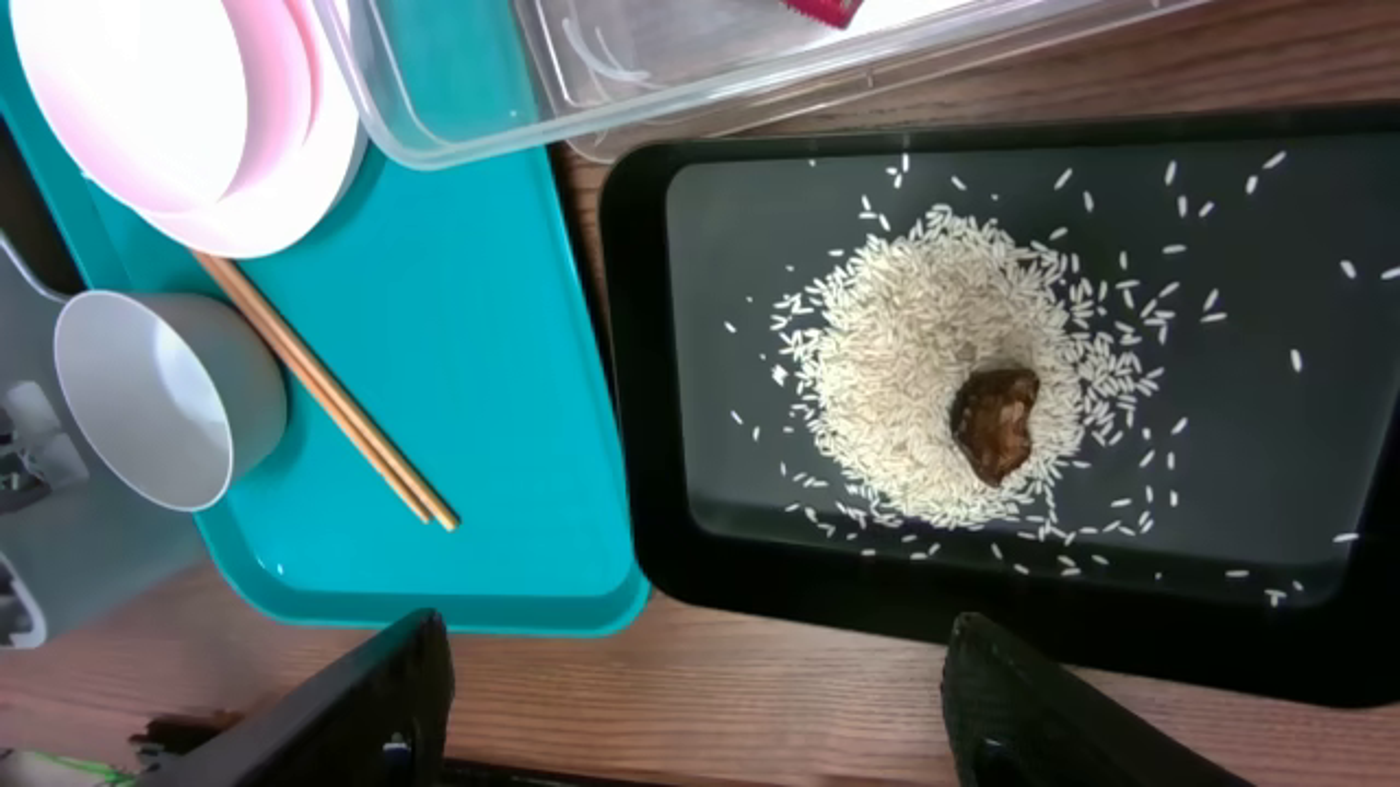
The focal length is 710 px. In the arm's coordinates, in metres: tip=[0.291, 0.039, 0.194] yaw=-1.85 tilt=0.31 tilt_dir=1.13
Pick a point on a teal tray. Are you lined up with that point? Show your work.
Teal tray: pixel (425, 287)
Going straight down, the gripper lands at: (854, 296)
Gap right in the picture ≈ -0.200 m
Gap up in the picture ≈ -0.013 m
Picture right, in the arm's axes = (cos(yaw), sin(yaw)) = (cos(-1.85), sin(-1.85)) = (-0.276, -0.961)
Picture up, in the arm's axes = (-sin(yaw), cos(yaw)) = (0.961, -0.276)
Move = gap right * picture right + gap up * picture up = -0.200 * (-0.276, -0.961) + (-0.013) * (0.961, -0.276) = (0.043, 0.196) m
Target = tip + move = (0.291, 0.039) + (0.043, 0.196) = (0.334, 0.235) m
Length of the move = sqrt(0.043^2 + 0.196^2) = 0.201 m
Lined up (within 0.02 m)? 0.201 >= 0.02, so no
